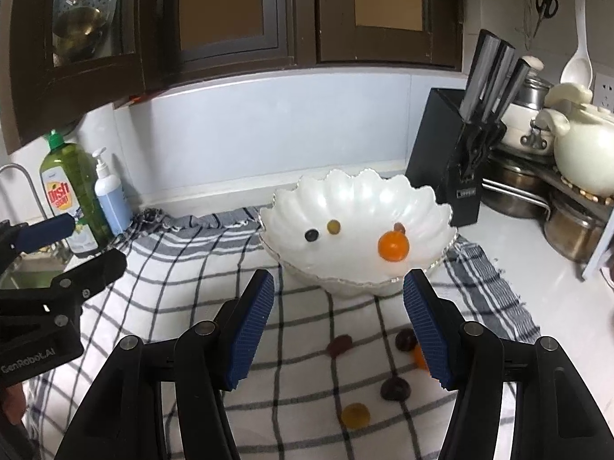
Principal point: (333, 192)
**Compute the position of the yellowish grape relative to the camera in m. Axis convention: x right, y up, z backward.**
(0.015, -0.191, -0.191)

